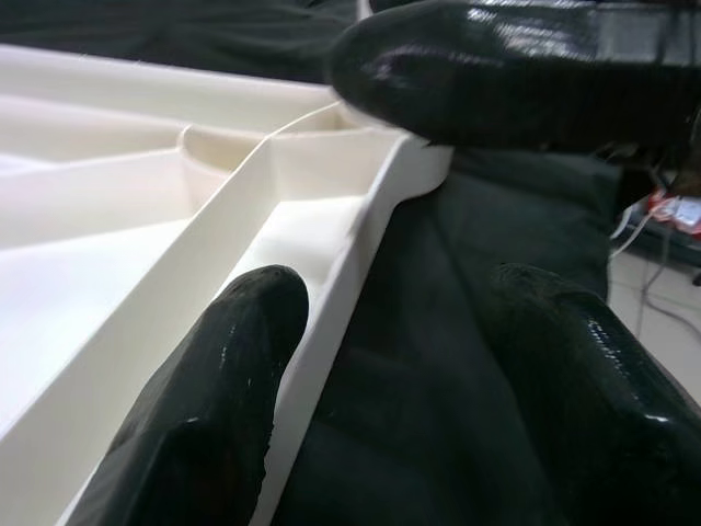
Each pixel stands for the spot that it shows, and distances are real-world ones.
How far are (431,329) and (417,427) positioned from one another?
1.57 inches

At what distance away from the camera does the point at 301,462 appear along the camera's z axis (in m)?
0.125

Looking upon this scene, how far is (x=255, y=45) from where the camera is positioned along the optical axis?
1.063ft

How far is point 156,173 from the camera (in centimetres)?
17.5

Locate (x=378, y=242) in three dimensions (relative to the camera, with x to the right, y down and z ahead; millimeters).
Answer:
(9, -9, 181)

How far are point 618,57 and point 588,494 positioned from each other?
6.8 centimetres

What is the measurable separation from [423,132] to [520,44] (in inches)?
0.89

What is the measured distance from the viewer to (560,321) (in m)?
0.070

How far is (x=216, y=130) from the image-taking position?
0.194 metres

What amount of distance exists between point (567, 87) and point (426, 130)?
0.025m

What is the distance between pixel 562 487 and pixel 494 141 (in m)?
0.058

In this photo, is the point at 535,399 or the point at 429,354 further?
the point at 429,354

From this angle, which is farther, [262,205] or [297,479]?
[262,205]

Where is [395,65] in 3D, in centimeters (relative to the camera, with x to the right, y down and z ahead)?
(0.8, -3.8, 8.5)

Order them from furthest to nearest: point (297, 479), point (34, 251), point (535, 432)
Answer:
point (34, 251)
point (297, 479)
point (535, 432)

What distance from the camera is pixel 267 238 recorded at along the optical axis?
184 millimetres

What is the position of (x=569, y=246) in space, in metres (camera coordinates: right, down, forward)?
(0.096, -0.009, 0.200)

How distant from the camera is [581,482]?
0.064 meters

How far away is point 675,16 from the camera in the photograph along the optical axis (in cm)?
7.0

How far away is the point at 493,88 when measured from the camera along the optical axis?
0.266 feet

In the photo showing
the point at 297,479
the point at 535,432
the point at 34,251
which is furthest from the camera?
the point at 34,251

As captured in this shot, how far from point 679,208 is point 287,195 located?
39.48 inches

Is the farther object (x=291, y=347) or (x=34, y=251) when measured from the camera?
(x=34, y=251)
